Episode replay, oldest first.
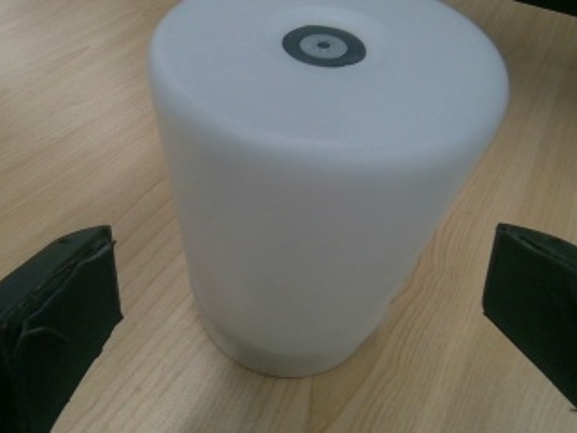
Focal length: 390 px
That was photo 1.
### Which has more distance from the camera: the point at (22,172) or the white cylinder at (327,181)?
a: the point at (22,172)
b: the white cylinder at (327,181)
a

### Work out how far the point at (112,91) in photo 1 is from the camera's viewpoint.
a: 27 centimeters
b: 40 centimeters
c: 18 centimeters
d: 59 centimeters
a

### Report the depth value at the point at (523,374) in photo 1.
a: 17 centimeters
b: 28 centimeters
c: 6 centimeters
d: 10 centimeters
a

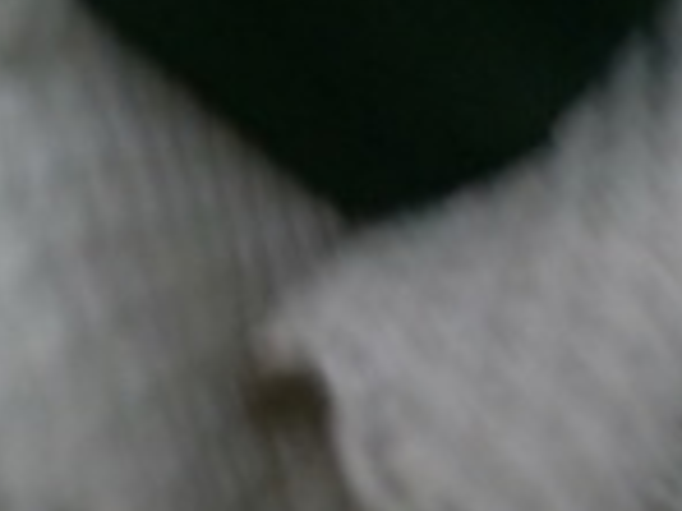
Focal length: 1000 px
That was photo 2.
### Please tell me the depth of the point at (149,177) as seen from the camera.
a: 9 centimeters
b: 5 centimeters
b

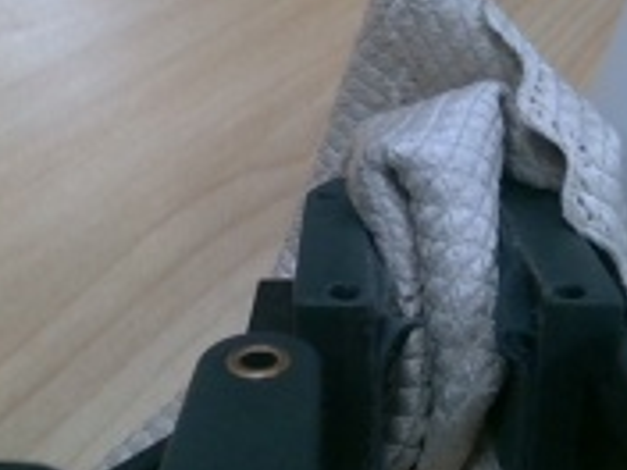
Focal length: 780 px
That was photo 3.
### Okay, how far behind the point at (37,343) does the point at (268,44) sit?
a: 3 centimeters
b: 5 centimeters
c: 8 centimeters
c

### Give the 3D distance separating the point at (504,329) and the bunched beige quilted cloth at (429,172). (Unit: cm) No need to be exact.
2 centimeters

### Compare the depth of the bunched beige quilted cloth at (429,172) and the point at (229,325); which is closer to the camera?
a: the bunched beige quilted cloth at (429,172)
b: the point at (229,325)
a

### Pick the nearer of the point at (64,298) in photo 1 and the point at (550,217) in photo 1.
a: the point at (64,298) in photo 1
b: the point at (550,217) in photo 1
a

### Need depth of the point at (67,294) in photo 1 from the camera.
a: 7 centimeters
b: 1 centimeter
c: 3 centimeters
a

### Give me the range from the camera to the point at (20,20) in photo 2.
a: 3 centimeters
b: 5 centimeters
b

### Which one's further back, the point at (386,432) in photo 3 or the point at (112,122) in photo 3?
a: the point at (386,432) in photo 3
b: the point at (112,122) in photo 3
b

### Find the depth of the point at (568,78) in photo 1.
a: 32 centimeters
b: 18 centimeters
a

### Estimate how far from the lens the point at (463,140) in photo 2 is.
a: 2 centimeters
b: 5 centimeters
b

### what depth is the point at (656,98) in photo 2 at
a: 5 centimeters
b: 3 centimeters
a

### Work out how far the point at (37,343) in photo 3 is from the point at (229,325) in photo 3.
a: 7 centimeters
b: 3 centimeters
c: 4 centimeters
c

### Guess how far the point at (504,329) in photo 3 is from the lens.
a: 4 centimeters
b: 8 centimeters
b

